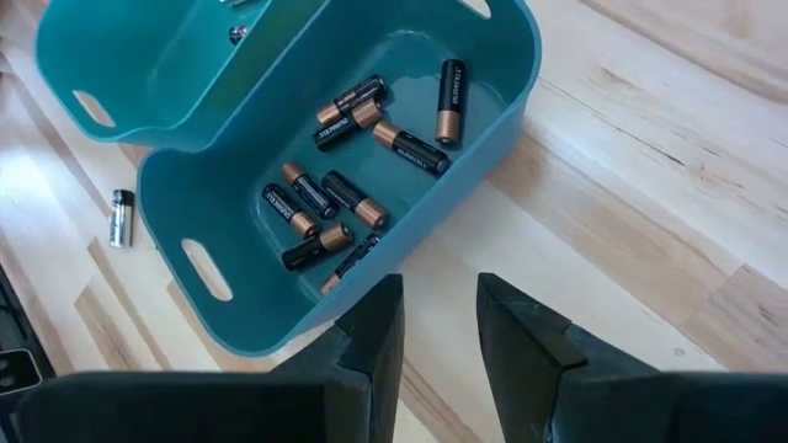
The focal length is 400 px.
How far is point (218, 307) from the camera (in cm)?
20.9
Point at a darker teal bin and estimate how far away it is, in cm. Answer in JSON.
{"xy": [389, 38], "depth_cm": 26.2}
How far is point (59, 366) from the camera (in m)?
0.35
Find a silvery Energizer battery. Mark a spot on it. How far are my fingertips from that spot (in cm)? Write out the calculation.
Where the fingertips would meet: pixel (435, 293), depth ≈ 10.9 cm
Silvery Energizer battery: pixel (121, 219), depth ≈ 33.4 cm
Ahead = object depth - fingertip depth = 33.4 - 10.9 = 22.5 cm
Right of the fingertips ≈ -24.2 cm
Down from the fingertips ≈ -2.3 cm
Total distance = √(ahead² + right² + down²) = √(22.5² + (-24.2)² + (-2.3)²) = 33.1 cm
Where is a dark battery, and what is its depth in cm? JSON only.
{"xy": [342, 191], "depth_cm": 25.3}
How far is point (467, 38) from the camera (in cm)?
22.5
